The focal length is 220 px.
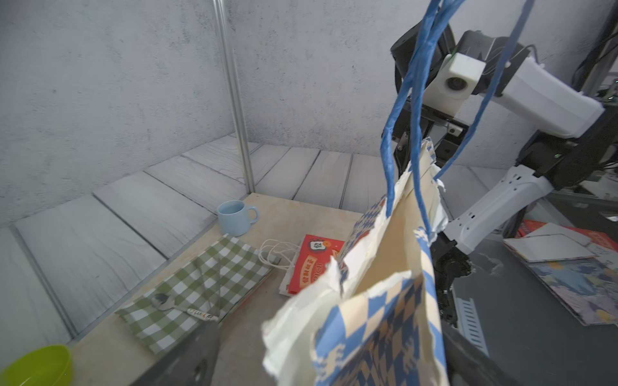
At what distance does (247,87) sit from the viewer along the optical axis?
2.632 feet

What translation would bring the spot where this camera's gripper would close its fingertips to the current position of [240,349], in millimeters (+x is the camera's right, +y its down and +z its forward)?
(-154, 224, 344)

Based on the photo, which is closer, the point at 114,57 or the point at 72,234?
the point at 72,234

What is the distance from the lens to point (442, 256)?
49.7 centimetres

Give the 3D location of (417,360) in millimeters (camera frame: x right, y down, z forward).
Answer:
(33, 48, 72)

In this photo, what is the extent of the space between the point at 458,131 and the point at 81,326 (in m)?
0.757

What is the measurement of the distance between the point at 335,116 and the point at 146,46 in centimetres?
54.3

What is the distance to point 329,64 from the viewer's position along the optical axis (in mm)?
680

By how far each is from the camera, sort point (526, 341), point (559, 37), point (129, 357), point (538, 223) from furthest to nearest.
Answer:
point (538, 223) > point (559, 37) > point (526, 341) > point (129, 357)

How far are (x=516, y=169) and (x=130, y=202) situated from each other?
86.7cm

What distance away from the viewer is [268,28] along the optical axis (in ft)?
2.241

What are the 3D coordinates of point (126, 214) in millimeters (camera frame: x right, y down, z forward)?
(-465, 20, 527)

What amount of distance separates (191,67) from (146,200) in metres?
0.397

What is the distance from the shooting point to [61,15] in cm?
40.2

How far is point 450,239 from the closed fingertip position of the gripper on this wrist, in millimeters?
499

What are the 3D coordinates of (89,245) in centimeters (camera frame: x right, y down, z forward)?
(-48.8, 8.1, 46.3)

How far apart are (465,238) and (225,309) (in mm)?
557

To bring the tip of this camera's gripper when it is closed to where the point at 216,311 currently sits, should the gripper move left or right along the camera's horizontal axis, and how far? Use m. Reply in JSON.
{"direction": "left", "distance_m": 0.226}

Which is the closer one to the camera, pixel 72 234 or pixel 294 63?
pixel 72 234

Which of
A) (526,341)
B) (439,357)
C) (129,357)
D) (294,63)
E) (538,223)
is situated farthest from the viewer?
(538,223)

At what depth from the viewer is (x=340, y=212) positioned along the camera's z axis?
842 mm

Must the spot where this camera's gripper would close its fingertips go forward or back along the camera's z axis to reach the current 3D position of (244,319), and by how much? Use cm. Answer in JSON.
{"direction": "forward", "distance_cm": 39.1}

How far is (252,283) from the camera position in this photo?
0.548m

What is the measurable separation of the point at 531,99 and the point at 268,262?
61.2 centimetres

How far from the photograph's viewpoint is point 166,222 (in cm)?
61.3

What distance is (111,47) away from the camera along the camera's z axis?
47.5cm

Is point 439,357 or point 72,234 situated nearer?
point 439,357
